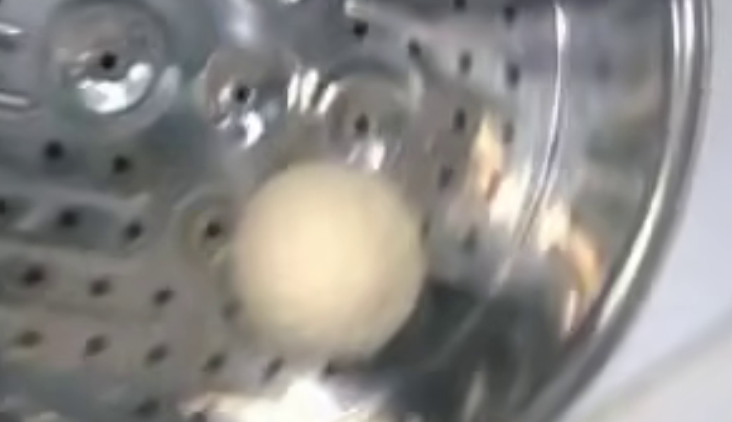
Estimate depth: point (407, 127). Give it in inches. Return JSON.
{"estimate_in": 13.4}
Depth reading at point (31, 329)? Give it in inches. Return JSON.
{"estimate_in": 11.2}
What's the distance between point (31, 329) and point (8, 125)? Give it in inches. Return JSON.
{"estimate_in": 2.9}
Depth reading at point (281, 11)? Give it in inches. Return JSON.
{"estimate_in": 12.3}
How far is point (8, 125) from me, looking through this camera? Give it in inches. Return JSON.
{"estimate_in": 10.9}
Checking: how far is point (501, 241) from my camera right now? Give it in inches. Return JSON.
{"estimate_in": 14.1}
Judge whether point (422, 397) lies more than 6 inches away from the camera. Return JSON.
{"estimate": true}
